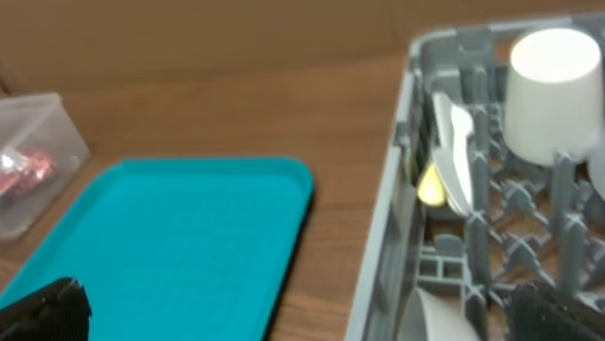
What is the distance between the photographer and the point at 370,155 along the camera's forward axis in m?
0.482

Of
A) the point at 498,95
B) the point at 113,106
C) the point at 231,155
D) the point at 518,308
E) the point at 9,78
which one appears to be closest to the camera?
the point at 518,308

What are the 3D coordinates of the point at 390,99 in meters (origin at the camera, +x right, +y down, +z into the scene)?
(0.106, -0.087, 0.546)

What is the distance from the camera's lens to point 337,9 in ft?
1.958

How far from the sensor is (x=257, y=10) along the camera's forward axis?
2.078 feet

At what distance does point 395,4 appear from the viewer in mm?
569

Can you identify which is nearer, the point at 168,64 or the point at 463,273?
the point at 463,273

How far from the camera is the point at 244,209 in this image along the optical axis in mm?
472

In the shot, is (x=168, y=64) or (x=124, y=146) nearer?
(x=124, y=146)

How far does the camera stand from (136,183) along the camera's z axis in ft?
1.842

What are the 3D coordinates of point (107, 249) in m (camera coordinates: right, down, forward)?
(-0.209, 0.085, 0.489)

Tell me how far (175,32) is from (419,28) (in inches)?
14.89

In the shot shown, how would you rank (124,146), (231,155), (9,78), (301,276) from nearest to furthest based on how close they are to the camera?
(301,276) → (231,155) → (124,146) → (9,78)

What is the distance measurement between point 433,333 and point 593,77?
0.234 metres

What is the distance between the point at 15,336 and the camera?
0.073m

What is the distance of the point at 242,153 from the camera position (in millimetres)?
549

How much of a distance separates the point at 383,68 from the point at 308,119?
12.9 centimetres

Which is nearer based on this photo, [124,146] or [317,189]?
[317,189]

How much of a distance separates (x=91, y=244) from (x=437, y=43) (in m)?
0.422

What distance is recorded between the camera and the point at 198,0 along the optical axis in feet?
2.134

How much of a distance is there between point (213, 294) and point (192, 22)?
446mm

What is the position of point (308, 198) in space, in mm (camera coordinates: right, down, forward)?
(5, 26, 440)

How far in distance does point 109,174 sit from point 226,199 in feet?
0.612
